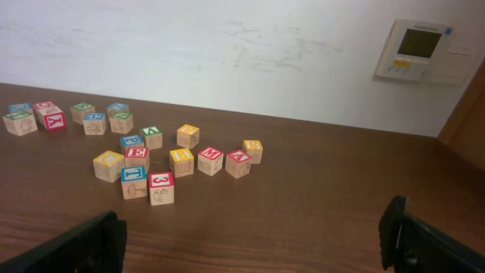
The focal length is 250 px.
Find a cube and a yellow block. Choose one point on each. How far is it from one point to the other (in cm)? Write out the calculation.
Cube: at (162, 186), depth ~ 31.6 cm
Yellow block: at (180, 155), depth ~ 38.2 cm
Offset in the image plane ~ 3.6 cm
Depth offset = 38.2 - 31.6 = 6.6 cm
Total distance = sqrt(offset in the image plane**2 + depth offset**2) = sqrt(3.6**2 + 6.6**2) = 7.5 cm
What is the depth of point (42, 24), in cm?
53.1
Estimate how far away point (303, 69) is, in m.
0.580
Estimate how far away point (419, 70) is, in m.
0.573
